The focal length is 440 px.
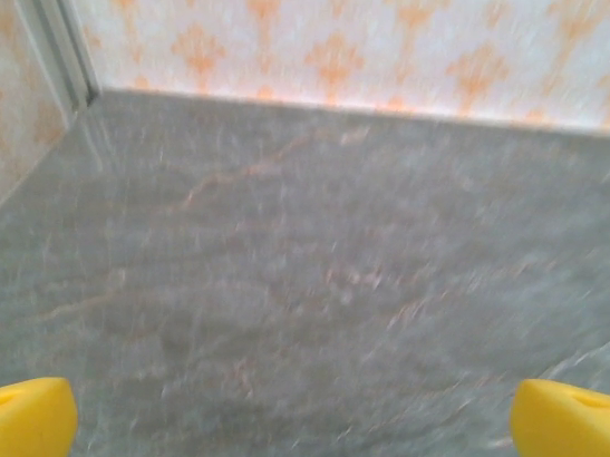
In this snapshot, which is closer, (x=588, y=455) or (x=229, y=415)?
(x=588, y=455)

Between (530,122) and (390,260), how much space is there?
249 millimetres

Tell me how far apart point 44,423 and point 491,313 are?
0.268m

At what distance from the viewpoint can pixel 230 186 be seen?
0.365 m

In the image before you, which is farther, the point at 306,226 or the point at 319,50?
the point at 319,50

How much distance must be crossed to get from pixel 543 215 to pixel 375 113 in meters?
0.187

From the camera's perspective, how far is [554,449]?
0.082 meters

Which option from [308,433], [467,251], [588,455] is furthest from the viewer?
[467,251]

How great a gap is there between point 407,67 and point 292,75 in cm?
11.7

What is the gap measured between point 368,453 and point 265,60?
14.96 inches

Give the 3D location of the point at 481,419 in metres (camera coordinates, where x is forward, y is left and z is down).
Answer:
(0.239, -0.096, 0.104)

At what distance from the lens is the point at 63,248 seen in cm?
31.3

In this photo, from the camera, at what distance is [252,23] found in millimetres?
434

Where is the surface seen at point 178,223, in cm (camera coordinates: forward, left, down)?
(33.4, 9.7, -0.4)

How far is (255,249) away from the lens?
1.046 ft

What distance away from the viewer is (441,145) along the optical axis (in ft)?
1.360

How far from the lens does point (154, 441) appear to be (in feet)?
0.733

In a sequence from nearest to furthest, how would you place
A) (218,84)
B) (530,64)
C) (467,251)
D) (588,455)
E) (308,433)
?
(588,455) < (308,433) < (467,251) < (530,64) < (218,84)

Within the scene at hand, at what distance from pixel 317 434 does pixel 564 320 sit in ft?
0.578

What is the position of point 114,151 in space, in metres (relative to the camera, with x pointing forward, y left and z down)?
(0.396, 0.175, -0.071)

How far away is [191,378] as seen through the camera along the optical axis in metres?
0.248

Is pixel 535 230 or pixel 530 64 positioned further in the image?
pixel 530 64

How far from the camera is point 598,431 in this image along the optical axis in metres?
0.071
